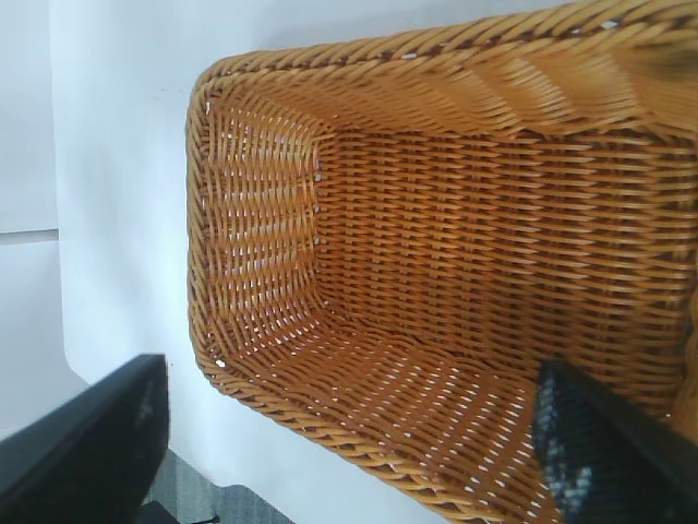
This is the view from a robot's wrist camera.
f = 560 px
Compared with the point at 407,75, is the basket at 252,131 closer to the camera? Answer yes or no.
no
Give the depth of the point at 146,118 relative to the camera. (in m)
about 0.509 meters
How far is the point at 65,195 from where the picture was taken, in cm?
about 64.7 centimeters
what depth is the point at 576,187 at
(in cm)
about 26.2 centimeters
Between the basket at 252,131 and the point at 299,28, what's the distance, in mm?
about 82 millimeters
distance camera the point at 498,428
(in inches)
about 10.1 inches
